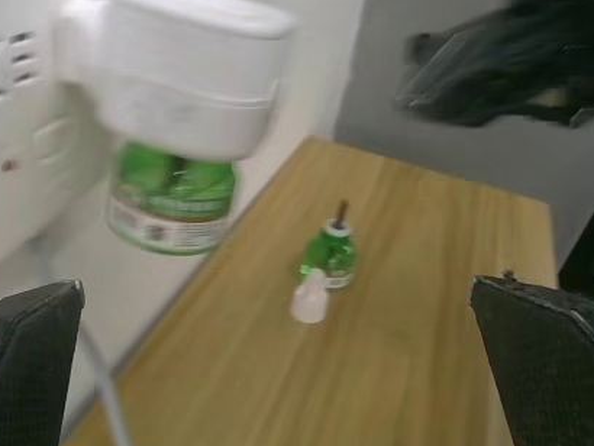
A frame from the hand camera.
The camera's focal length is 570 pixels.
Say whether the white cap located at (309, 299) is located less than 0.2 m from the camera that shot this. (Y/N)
N
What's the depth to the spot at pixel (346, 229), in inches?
17.7 in
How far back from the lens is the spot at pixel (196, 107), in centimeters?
15.6 cm
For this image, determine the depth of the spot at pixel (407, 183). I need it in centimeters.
67.3 cm
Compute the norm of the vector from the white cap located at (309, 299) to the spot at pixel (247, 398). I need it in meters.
0.093 m
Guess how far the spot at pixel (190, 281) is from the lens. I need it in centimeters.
44.5 cm
